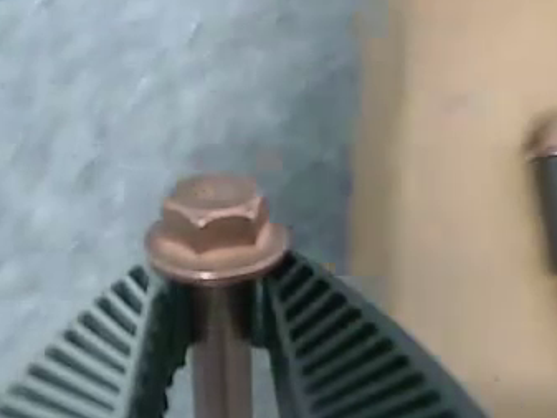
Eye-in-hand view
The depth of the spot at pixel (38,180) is 194 mm.
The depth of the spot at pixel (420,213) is 210 mm.
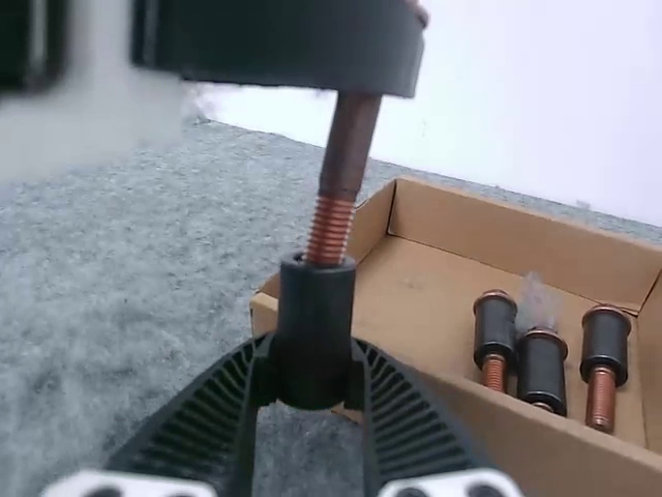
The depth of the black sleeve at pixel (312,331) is 105 mm.
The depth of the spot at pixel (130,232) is 289 mm.
